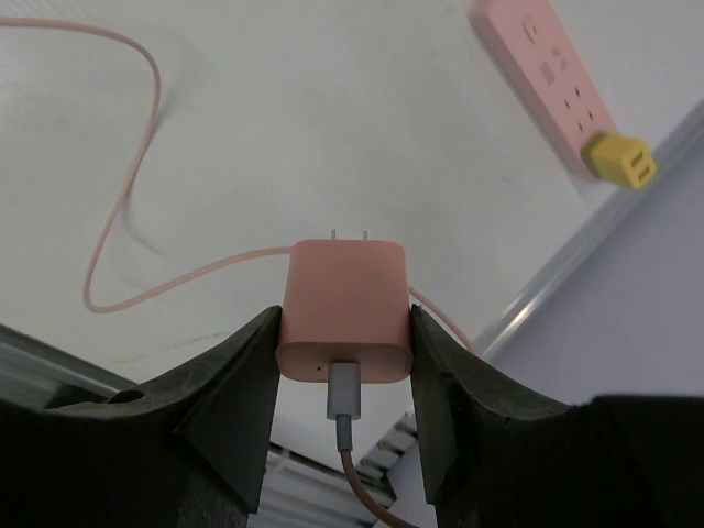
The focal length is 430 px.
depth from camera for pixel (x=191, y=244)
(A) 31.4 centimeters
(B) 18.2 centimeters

A

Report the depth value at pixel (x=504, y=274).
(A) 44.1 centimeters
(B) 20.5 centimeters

A

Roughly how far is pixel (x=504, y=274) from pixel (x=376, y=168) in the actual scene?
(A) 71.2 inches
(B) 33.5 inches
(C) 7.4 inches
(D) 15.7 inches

C

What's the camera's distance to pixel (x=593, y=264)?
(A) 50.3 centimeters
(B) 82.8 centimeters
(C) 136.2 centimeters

A

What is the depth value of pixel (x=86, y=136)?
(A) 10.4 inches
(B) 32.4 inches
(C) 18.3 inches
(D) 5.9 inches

A

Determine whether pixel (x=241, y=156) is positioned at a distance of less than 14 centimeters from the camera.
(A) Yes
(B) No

B

